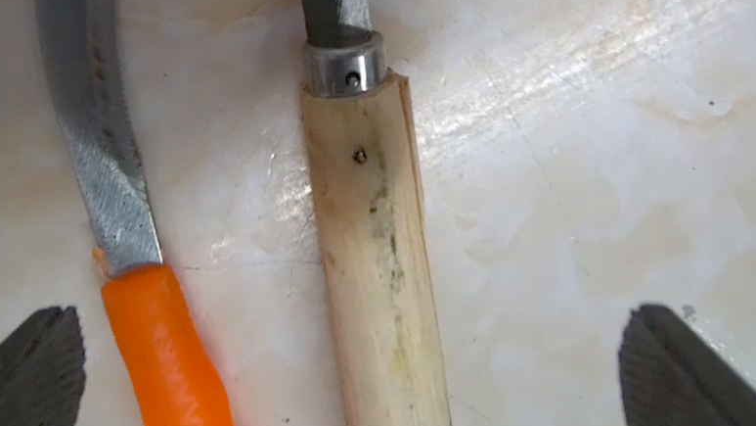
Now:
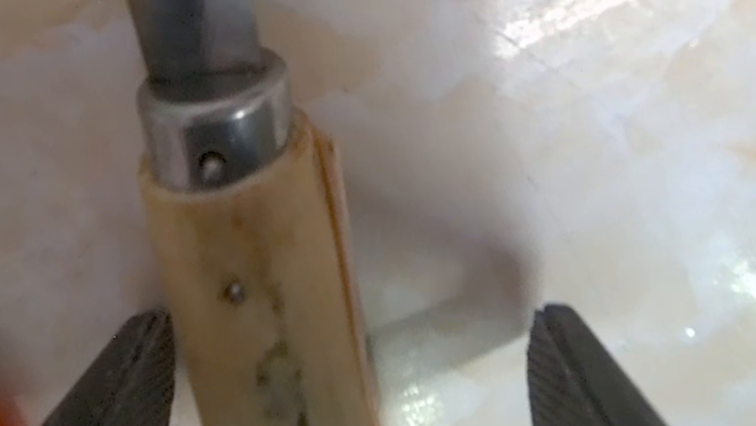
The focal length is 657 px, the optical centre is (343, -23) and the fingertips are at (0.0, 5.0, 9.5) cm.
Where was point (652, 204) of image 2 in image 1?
[589, 138]
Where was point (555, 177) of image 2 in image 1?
[529, 118]
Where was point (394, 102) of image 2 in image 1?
[435, 68]
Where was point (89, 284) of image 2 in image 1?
[245, 185]
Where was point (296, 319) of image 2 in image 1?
[392, 174]
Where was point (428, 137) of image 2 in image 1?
[455, 90]
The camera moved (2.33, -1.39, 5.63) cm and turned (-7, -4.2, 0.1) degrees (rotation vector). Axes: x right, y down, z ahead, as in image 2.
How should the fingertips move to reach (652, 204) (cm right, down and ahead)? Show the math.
In image 1: (589, 138)
Lens distortion: small
Without the rotation = (589, 138) rotated by (7, 4.2, -0.1) degrees = (640, 58)
Shift in y = 58 - 204 = -146 px
Pixels from centre = 58 - (-23) = 81 px
Depth = (focal length * move down - pixels from centre * move ahead) / shift = (657 * (-1.39) - 81 * 5.63) / (-146) = (-913.23 - 456.03) / (-146) = -1369.26 / (-146) = 9.4 cm
Right of the camera: about 4.4 cm
Down from the camera: about 3.0 cm
Offset = (right, down, depth) - fingertips = (4.4, 3.0, 9.4) - (0.0, 5.0, 9.5) = (4.4, -2.0, -0.1) cm
Between the fingers? no
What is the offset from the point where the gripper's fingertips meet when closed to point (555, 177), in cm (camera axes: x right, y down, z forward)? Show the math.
In image 1: (529, 118)
Lens distortion: small
Without the rotation = (529, 118) rotated by (7, 4.2, -0.1) degrees = (578, 38)
Shift in y = 38 - 177 = -139 px
Pixels from centre = 38 - (-23) = 61 px
Depth = (focal length * move down - pixels from centre * move ahead) / shift = (657 * (-1.39) - 61 * 5.63) / (-139) = (-913.23 - 343.43) / (-139) = -1256.66 / (-139) = 9.0 cm
Right of the camera: about 2.9 cm
Down from the camera: about 2.6 cm
Offset = (right, down, depth) - fingertips = (2.9, 2.6, 9.0) - (0.0, 5.0, 9.5) = (2.9, -2.4, -0.5) cm
Between the fingers? no
